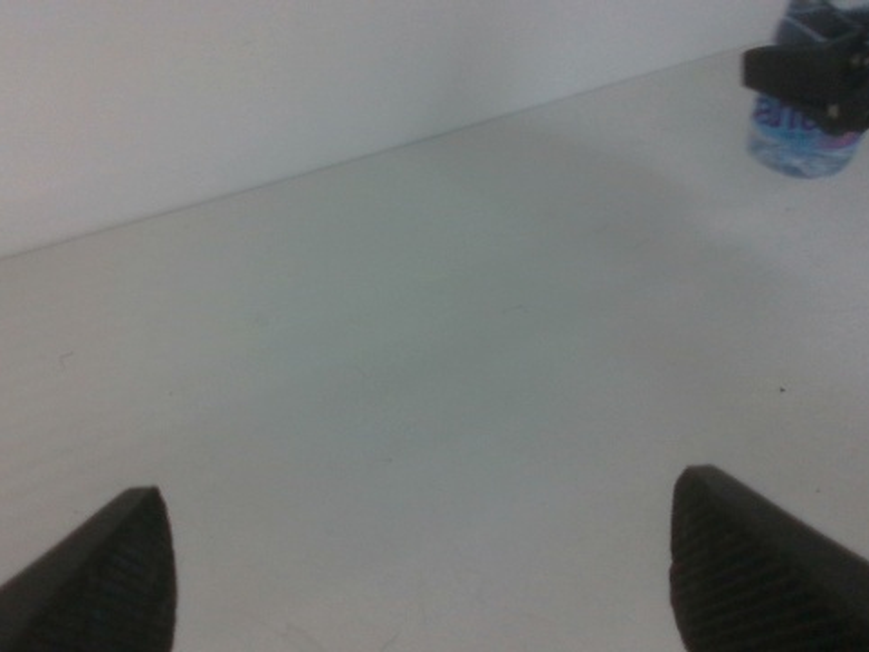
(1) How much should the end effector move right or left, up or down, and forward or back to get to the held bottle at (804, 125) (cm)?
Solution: Right: 22.6 centimetres / up: 1.0 centimetres / forward: 38.2 centimetres.
